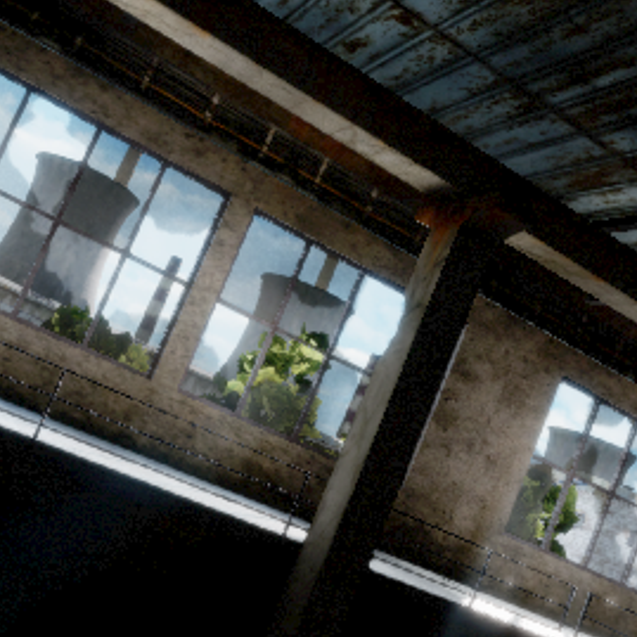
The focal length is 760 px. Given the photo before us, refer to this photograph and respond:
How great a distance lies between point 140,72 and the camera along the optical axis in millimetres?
9107

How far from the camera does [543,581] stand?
12411 mm

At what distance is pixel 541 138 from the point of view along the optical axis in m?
9.81

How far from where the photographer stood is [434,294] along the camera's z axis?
7555 mm

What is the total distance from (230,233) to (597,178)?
4.69 metres

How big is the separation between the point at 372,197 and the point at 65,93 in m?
4.32

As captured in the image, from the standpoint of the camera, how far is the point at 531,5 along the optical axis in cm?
761

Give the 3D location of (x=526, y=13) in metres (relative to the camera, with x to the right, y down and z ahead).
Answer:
(1.92, -2.92, 7.73)

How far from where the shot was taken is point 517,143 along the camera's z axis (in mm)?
10106

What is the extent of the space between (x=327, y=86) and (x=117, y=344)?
63.4ft

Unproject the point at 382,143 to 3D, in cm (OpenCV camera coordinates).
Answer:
(54, -163, 726)

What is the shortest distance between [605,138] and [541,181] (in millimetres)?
1542

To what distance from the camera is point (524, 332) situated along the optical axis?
39.7ft

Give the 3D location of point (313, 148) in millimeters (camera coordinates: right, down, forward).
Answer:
(-135, -2290, 10345)

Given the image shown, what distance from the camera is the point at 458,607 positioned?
8.49 meters

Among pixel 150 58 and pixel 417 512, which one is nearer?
pixel 150 58

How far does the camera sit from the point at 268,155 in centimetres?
994

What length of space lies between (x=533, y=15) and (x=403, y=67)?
1.90 meters

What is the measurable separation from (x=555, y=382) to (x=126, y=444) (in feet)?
22.4

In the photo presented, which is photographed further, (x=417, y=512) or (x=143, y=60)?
(x=417, y=512)
